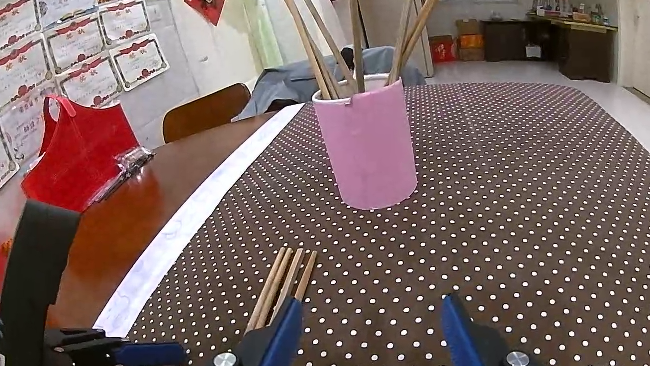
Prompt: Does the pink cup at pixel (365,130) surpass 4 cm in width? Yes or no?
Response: yes

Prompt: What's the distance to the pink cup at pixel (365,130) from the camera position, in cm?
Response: 24.5

